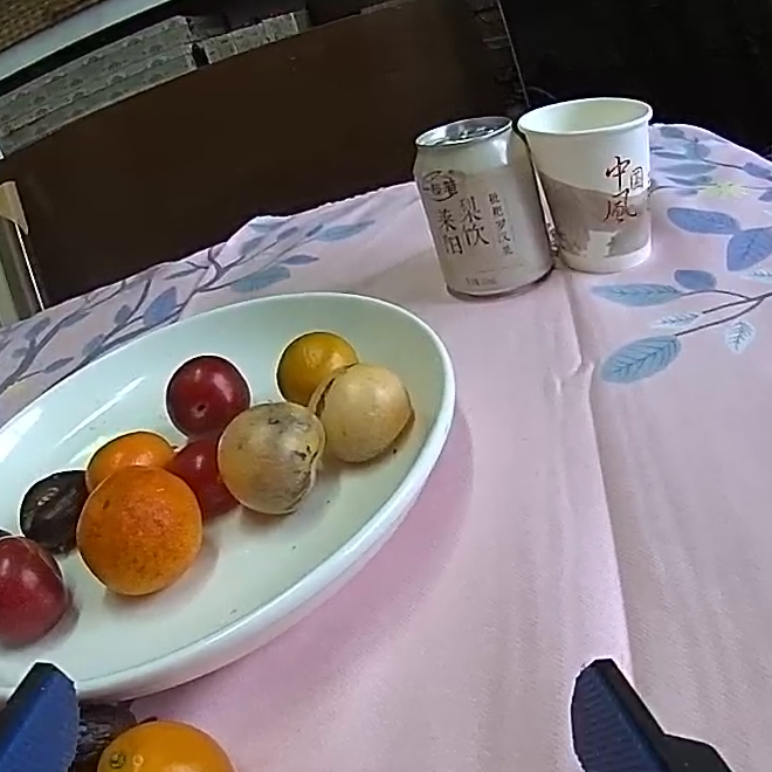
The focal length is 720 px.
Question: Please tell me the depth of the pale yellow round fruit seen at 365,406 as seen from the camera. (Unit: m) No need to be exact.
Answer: 0.27 metres

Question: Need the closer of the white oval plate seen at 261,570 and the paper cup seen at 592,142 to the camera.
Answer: The white oval plate

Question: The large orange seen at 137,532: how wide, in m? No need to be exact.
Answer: 0.05 metres

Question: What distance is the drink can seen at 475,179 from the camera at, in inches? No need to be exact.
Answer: 13 inches

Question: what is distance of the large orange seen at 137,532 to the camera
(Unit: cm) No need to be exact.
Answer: 24 centimetres

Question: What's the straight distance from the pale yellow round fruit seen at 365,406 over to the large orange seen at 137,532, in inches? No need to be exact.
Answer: 4 inches

